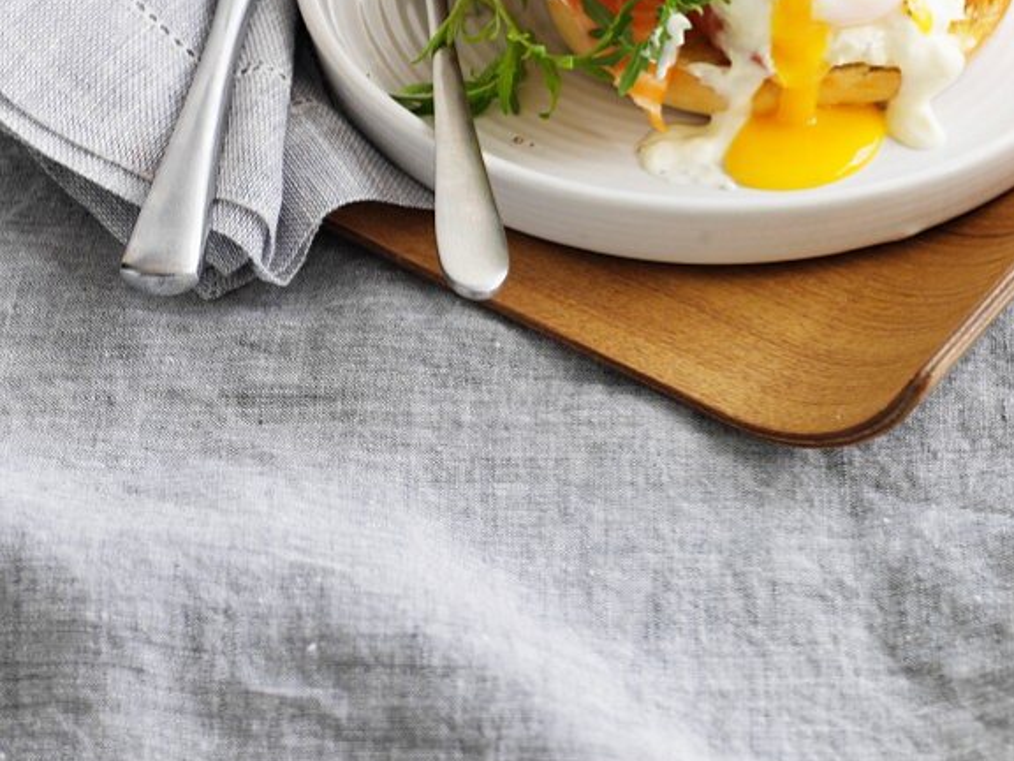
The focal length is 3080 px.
Please estimate the real-world length of the bagel at pixel 835,78, taking its longest visible dimension. Give it in millimeters. Answer in JSON.
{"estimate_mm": 99}

What distance is the poached egg from the camera at, in millimeters? Answer in JSON.
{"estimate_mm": 726}

